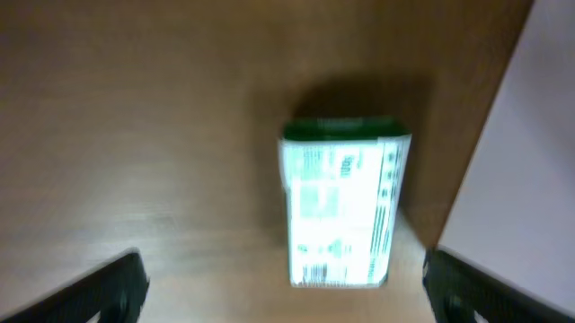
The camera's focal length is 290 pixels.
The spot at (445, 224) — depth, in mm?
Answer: 183 millimetres
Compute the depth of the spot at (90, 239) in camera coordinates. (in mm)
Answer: 188 millimetres
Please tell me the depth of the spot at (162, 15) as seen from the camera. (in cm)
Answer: 13.2 centimetres
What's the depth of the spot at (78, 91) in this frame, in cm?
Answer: 14.6 centimetres
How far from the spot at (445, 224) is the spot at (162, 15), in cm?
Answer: 19.5 centimetres
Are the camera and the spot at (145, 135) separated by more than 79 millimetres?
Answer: yep
